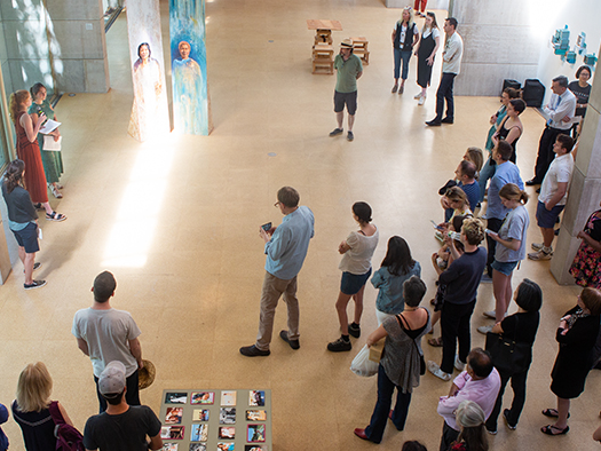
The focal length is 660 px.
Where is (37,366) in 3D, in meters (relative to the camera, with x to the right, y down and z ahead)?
(-1.62, 0.87, 4.10)

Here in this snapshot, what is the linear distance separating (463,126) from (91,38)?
6.86 m

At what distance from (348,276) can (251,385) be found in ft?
4.36

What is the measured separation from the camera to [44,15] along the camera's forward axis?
11.5 meters

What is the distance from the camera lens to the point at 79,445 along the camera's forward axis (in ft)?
14.5

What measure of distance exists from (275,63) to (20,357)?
392 inches

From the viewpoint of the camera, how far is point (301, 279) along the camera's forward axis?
7.49m

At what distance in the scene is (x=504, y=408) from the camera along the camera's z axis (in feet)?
19.1

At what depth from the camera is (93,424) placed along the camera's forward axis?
3.94m

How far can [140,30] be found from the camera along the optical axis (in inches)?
399

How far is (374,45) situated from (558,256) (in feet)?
33.2

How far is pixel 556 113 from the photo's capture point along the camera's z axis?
29.5 feet

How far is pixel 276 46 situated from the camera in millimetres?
15972

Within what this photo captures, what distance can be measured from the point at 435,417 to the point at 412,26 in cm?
881

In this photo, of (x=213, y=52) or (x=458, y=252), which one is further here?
(x=213, y=52)

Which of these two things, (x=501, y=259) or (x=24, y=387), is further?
(x=501, y=259)

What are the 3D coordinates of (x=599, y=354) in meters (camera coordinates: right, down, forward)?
(2.69, 1.16, 5.96)

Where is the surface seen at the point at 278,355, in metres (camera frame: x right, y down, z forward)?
(-0.21, 1.25, 6.40)

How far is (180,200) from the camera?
9014 millimetres

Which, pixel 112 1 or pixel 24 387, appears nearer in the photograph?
pixel 24 387

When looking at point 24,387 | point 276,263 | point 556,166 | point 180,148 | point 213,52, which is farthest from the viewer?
point 213,52

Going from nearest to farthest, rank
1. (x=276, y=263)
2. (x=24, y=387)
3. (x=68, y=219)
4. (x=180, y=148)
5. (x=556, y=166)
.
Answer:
(x=24, y=387), (x=276, y=263), (x=556, y=166), (x=68, y=219), (x=180, y=148)

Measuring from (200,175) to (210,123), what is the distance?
1.67m
